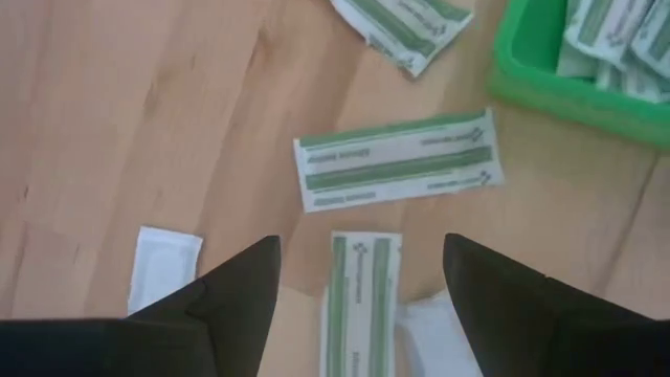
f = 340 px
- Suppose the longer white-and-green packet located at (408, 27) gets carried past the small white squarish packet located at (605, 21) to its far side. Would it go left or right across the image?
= right
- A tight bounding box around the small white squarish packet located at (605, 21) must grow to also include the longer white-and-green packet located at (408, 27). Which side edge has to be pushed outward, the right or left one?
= left
